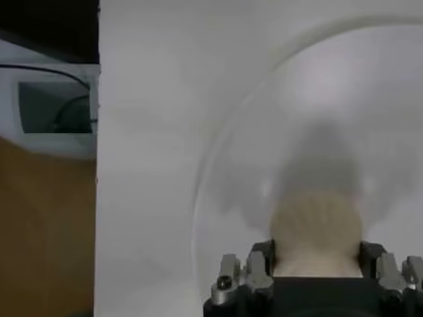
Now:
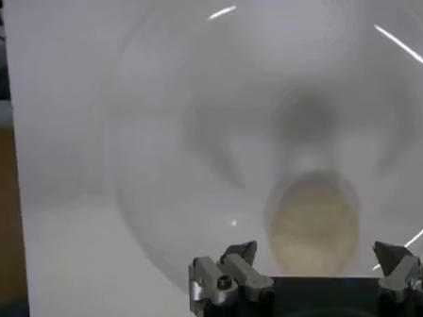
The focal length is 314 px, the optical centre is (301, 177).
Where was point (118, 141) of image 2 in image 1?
[208, 225]
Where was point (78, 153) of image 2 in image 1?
[162, 233]
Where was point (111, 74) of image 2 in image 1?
[204, 147]
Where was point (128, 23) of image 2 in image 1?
[227, 92]
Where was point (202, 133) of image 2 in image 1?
hidden
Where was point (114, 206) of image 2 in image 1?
[196, 296]
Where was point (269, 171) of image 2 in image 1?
hidden
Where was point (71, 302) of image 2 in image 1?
out of view
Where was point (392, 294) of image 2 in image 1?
on the gripper
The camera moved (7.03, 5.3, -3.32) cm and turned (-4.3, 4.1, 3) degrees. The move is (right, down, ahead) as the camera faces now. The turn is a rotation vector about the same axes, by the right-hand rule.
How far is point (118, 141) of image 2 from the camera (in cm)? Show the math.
Match in image 1: (208, 225)
Lens distortion: small
Corrected for the turn = (208, 225) rotated by (4.3, -4.1, -3) degrees = (186, 207)
Shift in x = 186 - 118 = 68 px
Pixels from centre = 186 - 301 = -115 px
Depth = (focal length * move right - pixels from centre * move ahead) / shift = (314 * 7.03 - (-115) * (-3.32)) / 68 = (2207.42 - 381.8) / 68 = 1825.62 / 68 = 26.8 cm
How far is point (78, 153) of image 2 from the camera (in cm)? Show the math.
Match in image 1: (162, 233)
Lens distortion: small
Corrected for the turn = (162, 233) rotated by (4.3, -4.1, -3) degrees = (139, 218)
Shift in y = 218 - 153 = 65 px
Pixels from centre = 218 - 177 = 41 px
Depth = (focal length * move down - pixels from centre * move ahead) / shift = (314 * 5.3 - 41 * (-3.32)) / 65 = (1664.2 - (-136.12)) / 65 = 1800.32 / 65 = 27.7 cm
